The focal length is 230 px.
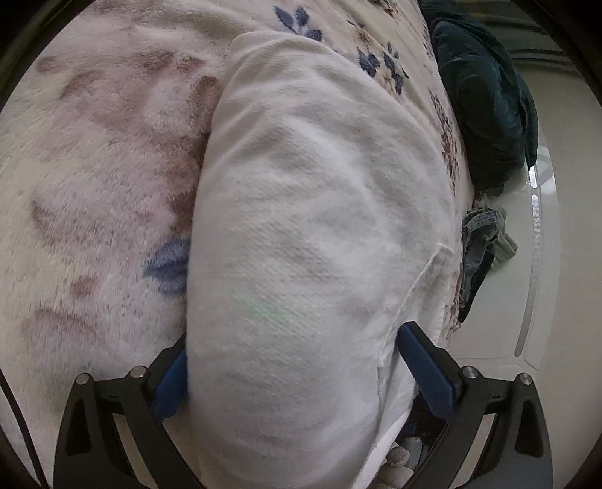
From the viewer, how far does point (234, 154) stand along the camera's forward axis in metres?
0.067

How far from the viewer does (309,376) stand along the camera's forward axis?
6.1 centimetres

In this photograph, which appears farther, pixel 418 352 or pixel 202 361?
pixel 418 352

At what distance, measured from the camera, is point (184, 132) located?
7.7 cm

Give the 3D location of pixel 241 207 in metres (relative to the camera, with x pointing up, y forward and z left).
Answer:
(0.015, 0.064, 0.020)

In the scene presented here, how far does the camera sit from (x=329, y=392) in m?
0.067

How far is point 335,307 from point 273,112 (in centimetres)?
6.6

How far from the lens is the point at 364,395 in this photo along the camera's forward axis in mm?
85

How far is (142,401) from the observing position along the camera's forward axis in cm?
4.5

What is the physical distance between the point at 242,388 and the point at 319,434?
0.037m

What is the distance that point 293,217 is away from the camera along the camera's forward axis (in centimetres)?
6.3

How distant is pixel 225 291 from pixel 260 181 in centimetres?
3.4

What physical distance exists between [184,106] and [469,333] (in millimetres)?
1077

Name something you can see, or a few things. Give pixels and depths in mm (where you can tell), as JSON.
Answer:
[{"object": "floral blanket", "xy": [94, 181]}, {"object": "folded white pants", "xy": [301, 245], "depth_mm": 63}]

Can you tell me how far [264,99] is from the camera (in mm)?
64

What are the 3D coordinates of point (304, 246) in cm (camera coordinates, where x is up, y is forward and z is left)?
(0.3, 6.3, 0.1)
